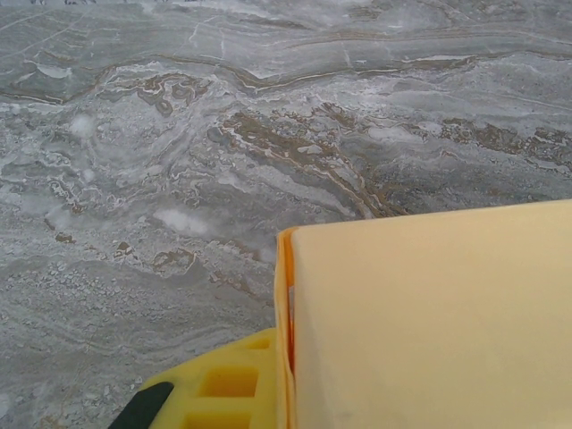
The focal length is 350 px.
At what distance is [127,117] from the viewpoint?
24.8 cm

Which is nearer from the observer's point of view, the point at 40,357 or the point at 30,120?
the point at 40,357

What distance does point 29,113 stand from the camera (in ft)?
0.80

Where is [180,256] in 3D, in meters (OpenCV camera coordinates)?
(-0.060, 0.023, 0.191)

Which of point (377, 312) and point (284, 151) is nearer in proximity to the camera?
point (377, 312)

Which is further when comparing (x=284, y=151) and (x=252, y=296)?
(x=284, y=151)

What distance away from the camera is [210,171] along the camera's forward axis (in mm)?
225

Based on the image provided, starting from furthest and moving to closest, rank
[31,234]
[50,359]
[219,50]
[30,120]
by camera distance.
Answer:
[219,50] → [30,120] → [31,234] → [50,359]

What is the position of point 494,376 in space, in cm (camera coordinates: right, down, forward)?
(3.6, 2.9, 6.1)

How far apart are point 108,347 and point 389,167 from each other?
7.56 inches

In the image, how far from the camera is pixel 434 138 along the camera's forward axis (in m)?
0.25

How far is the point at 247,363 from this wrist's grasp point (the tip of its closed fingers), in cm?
2.5

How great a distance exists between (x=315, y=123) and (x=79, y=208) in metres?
0.16

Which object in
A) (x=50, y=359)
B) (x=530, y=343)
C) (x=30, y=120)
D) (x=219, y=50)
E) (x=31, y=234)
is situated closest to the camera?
(x=530, y=343)

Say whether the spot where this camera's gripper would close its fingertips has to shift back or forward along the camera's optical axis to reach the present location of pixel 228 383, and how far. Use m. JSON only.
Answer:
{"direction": "back", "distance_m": 0.021}

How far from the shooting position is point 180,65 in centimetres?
28.3

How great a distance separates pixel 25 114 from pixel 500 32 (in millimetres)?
416

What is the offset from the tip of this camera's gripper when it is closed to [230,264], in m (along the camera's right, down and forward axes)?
(-0.034, -0.008, 0.098)

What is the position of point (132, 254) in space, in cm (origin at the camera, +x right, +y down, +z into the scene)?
(-8.6, 2.1, 19.1)

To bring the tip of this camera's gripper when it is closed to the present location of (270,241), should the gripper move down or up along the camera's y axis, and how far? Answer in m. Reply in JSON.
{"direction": "up", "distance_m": 0.020}

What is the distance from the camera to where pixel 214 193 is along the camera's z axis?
0.22 metres

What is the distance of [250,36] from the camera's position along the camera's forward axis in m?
0.31

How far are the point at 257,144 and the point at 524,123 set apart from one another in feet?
0.67

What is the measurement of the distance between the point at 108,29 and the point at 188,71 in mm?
95

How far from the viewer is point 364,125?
0.837ft

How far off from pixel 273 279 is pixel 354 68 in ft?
0.65

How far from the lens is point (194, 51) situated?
295 mm
